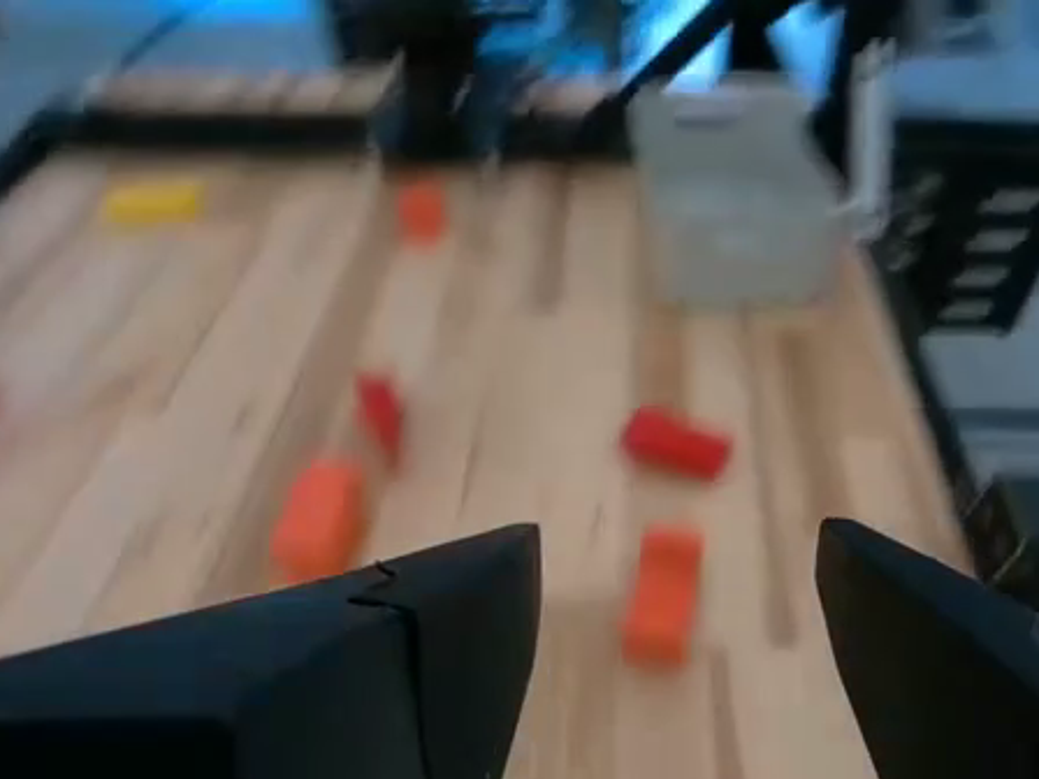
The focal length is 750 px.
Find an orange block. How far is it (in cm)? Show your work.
Pixel: (321, 522)
Endpoints: (283, 506), (358, 537)
Size in the image = sqrt((358 - 283)^2 + (537 - 506)^2) = 81 px
Real size: about 4.1 cm
Distance = focal length * real size / size in the image = 750 * 4.1 / 81 = 38.0 cm
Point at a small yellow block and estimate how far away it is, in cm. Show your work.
Pixel: (168, 200)
Endpoints: (103, 202), (202, 202)
Size in the image = 202 - 103 = 99 px
Real size: about 7.9 cm
Distance = focal length * real size / size in the image = 750 * 7.9 / 99 = 59.8 cm
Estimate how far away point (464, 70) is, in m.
0.649
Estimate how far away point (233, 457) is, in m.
0.451
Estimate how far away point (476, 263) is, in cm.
59.0
